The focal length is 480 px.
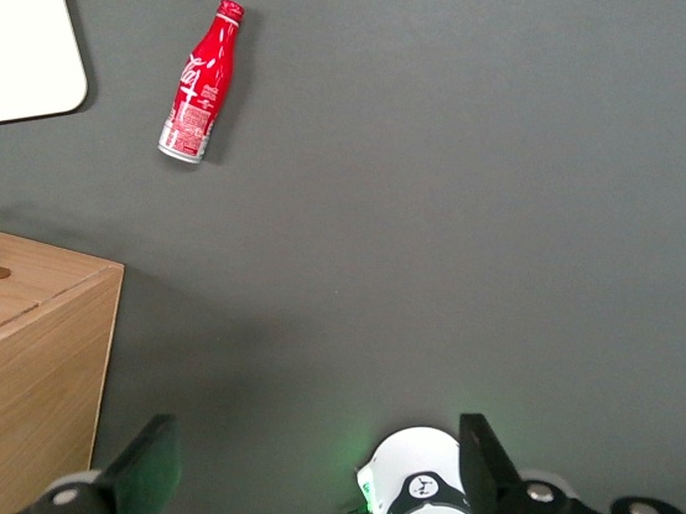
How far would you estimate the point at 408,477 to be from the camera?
0.652 meters

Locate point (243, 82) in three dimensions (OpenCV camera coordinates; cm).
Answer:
(-12.3, -21.5, 58.7)

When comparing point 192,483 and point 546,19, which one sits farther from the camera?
point 192,483

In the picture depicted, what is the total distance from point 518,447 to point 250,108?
2.033ft

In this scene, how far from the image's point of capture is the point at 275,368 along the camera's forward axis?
0.677 metres

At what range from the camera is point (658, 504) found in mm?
88

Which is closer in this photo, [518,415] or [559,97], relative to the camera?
[559,97]

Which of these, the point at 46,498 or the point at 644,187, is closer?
the point at 46,498

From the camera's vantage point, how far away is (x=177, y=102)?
540mm

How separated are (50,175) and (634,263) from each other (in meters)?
0.787

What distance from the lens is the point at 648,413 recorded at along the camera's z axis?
2.322 feet

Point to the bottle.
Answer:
(201, 82)

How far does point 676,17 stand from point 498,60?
22.2 centimetres

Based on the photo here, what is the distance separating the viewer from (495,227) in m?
0.635

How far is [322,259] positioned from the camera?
0.641 meters

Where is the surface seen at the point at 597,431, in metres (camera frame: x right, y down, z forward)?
(0.385, 0.264, 0.713)

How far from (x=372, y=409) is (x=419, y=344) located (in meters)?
0.120

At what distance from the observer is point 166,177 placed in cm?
61.2
